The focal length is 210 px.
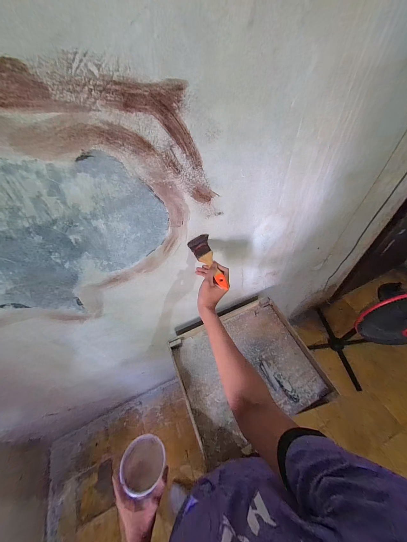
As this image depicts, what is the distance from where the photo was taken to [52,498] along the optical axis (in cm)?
117.2

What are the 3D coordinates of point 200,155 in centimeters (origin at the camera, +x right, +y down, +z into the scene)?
(-0.5, -25.3, 44.2)

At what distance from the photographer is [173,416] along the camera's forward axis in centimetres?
137.8

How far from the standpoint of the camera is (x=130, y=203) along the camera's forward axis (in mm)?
463

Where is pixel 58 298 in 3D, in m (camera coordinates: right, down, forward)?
(-0.383, 0.070, 0.576)

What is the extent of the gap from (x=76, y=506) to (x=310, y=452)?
1.559 metres

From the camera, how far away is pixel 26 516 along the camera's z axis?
1.079 meters

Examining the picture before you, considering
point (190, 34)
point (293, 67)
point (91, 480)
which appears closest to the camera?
point (190, 34)

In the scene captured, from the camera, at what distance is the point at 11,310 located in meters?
0.547

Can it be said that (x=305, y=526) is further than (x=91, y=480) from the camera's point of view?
No

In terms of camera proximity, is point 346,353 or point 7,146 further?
point 346,353

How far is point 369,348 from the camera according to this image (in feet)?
4.749

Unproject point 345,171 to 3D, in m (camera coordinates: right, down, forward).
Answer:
(0.482, -0.338, 0.676)

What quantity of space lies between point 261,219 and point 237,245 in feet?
0.385

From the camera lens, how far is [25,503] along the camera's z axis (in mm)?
1089

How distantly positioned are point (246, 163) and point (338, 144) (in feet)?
1.015

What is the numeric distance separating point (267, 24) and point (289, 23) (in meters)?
0.043

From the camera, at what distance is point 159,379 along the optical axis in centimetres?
146.6

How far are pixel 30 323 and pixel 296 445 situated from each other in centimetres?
69.1

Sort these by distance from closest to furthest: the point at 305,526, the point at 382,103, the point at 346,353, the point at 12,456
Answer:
the point at 305,526, the point at 382,103, the point at 12,456, the point at 346,353

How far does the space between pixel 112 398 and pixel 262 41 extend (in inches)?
69.07

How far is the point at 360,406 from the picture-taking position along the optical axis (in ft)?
4.576

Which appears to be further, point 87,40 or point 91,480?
point 91,480
